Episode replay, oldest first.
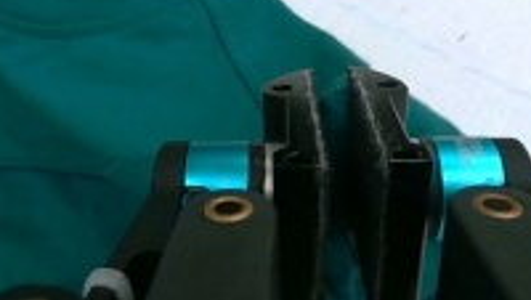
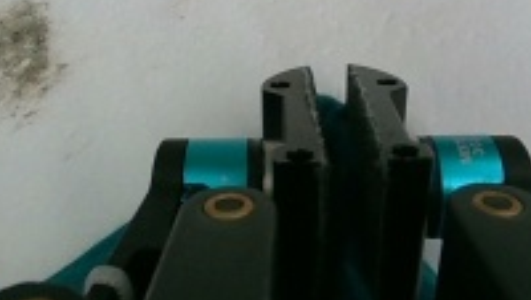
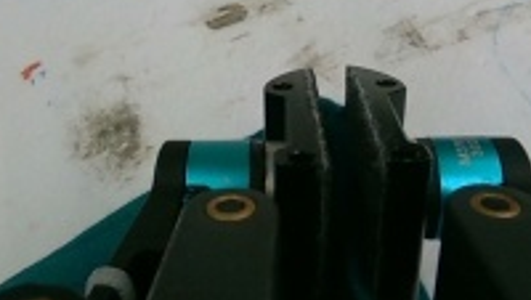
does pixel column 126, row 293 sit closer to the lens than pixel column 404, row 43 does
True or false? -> True.
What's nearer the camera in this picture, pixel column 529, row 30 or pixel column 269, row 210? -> Pixel column 269, row 210.
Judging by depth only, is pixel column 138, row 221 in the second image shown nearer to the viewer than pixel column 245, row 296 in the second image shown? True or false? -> False.
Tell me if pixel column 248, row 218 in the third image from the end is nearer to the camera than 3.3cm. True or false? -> False.
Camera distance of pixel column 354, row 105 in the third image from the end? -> 10.9cm.
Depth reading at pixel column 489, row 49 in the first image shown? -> 22.5cm.
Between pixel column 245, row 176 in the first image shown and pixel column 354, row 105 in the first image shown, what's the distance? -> 3.0cm.
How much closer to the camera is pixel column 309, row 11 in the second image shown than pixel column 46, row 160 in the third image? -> 7.5cm.
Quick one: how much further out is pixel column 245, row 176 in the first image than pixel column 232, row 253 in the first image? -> 2.4cm.
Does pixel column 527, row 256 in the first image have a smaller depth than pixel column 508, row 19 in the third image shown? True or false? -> True.
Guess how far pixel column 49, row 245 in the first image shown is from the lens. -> 20.4cm.
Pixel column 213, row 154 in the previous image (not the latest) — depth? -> 9.4cm.
